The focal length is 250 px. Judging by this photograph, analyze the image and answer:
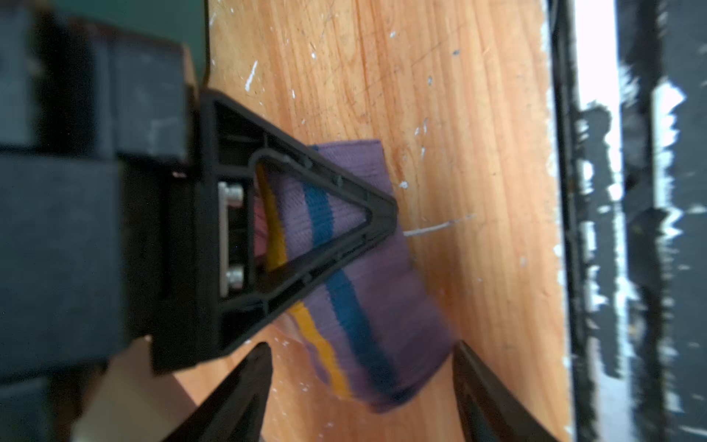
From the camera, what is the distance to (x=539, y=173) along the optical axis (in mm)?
90

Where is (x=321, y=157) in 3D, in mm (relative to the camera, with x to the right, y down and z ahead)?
(-12, -17, 82)

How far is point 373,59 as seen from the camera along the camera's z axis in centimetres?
11.3

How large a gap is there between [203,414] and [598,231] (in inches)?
5.20

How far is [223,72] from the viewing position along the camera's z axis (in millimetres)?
166

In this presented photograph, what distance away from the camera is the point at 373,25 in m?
0.11

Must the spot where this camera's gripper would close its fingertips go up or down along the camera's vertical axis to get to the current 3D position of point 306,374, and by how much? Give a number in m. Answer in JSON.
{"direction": "down", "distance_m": 0.061}

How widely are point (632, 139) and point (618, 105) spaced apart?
1.1 cm

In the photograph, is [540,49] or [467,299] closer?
[540,49]

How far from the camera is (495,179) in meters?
0.10

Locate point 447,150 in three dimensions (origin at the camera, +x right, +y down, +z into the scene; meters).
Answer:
(0.037, -0.025, 0.104)

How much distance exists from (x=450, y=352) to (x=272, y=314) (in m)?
0.07

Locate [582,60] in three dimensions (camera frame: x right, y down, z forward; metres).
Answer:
(0.073, -0.047, 0.081)

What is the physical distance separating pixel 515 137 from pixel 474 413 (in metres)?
0.09

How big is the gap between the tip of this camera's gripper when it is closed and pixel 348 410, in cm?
10.6

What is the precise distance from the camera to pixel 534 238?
94 mm

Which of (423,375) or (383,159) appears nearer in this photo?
(423,375)

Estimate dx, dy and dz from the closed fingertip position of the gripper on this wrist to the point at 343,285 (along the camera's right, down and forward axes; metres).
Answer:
(-0.005, -0.025, 0.000)

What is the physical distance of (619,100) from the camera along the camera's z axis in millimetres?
78

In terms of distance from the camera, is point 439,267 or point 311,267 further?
point 439,267

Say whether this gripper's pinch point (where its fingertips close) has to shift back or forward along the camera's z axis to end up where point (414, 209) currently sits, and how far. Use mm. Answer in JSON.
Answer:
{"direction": "forward", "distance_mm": 22}

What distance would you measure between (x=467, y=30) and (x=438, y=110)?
0.03 metres

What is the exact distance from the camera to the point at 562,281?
0.303 ft

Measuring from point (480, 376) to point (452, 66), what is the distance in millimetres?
102

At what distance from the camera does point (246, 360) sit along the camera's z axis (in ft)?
0.26
